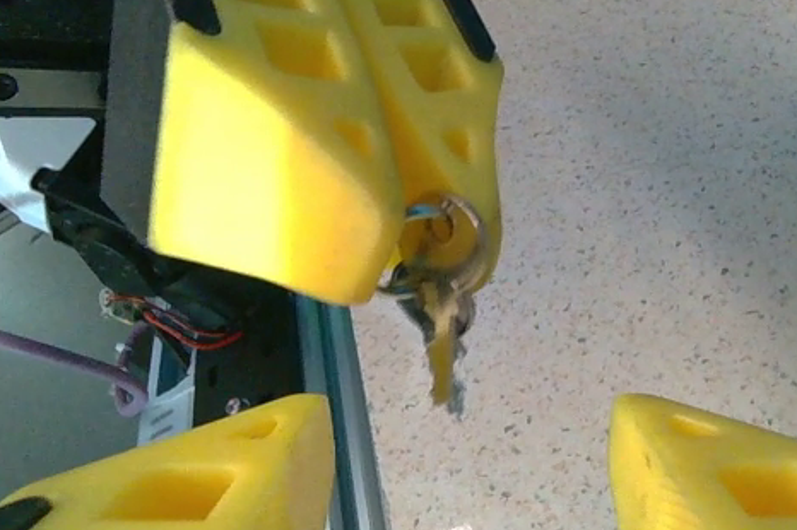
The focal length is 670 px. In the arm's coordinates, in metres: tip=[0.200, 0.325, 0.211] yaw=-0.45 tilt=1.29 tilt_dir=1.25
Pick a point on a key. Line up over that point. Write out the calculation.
Key: at (443, 344)
Going straight down, the gripper lands: below the picture
Gap right in the picture ≈ 0.001 m
Gap up in the picture ≈ 0.006 m
Picture right, in the arm's axes = (cos(yaw), sin(yaw)) = (cos(-0.45), sin(-0.45)) = (0.900, -0.435)
Picture up, in the arm's axes = (-sin(yaw), cos(yaw)) = (0.435, 0.900)
Move = gap right × picture right + gap up × picture up = 0.001 × (0.900, -0.435) + 0.006 × (0.435, 0.900) = (0.004, 0.005) m
New position = tip + move = (0.200, 0.325) + (0.004, 0.005) = (0.204, 0.330) m
Length of the move = √(0.004² + 0.005²) = 0.006 m
Lined up to begin with (within 0.02 m)? 0.006 < 0.02, so yes
